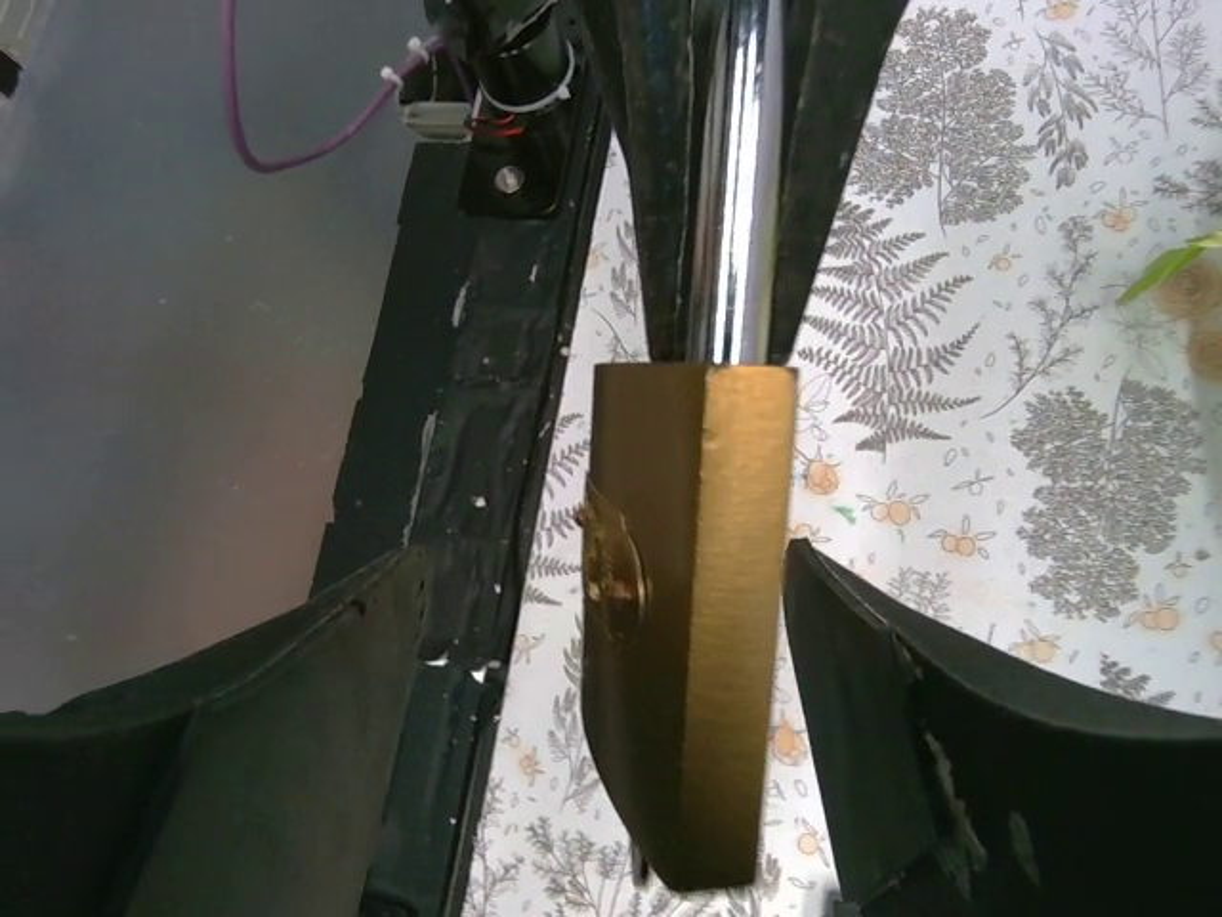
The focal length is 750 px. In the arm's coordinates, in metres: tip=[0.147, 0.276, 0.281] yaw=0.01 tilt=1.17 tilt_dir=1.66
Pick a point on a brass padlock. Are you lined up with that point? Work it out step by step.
Brass padlock: at (684, 514)
Going straight down, the gripper lands at: (692, 643)
Offset right in the picture ≈ 0.021 m
Offset up in the picture ≈ -0.007 m (measured parallel to the ground, though from here the point appears above the landing spot)
Picture right, in the arm's axes = (cos(yaw), sin(yaw)) = (cos(0.01), sin(0.01)) = (1.000, 0.010)
Picture up, in the arm's axes = (-sin(yaw), cos(yaw)) = (-0.010, 1.000)
Move = offset right · picture right + offset up · picture up = 0.021 · (1.000, 0.010) + (-0.007) · (-0.010, 1.000) = (0.021, -0.007) m
Target = tip + move = (0.147, 0.276) + (0.021, -0.007) = (0.168, 0.269) m
Length of the move = √(0.021² + (-0.007)²) = 0.022 m
Lined up (within 0.02 m)? 0.022 ≥ 0.02, so no
